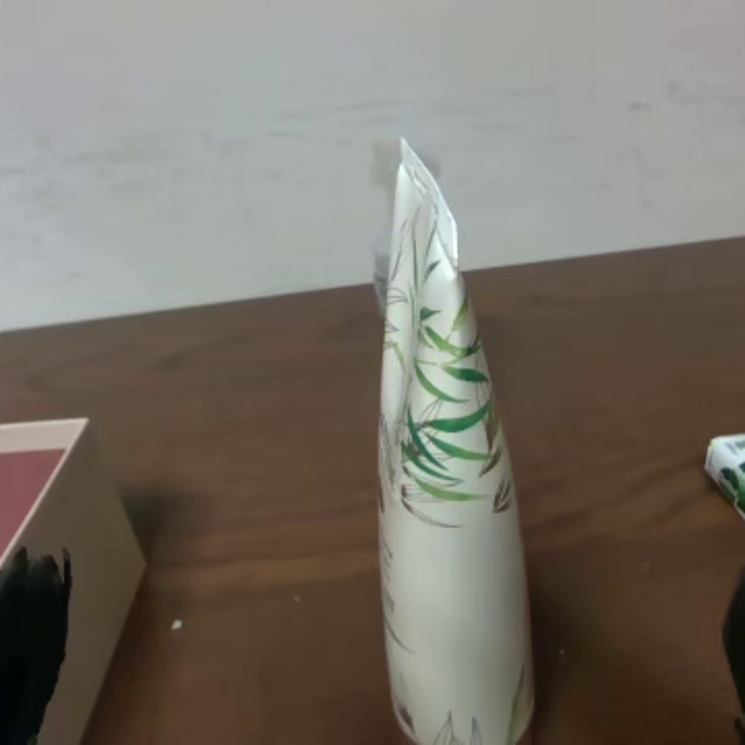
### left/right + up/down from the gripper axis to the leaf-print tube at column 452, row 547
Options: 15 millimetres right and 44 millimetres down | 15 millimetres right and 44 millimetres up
15 millimetres right and 44 millimetres down

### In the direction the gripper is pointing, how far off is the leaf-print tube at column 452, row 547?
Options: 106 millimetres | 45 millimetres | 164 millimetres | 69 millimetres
69 millimetres

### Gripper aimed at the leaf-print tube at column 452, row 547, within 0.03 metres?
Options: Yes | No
No

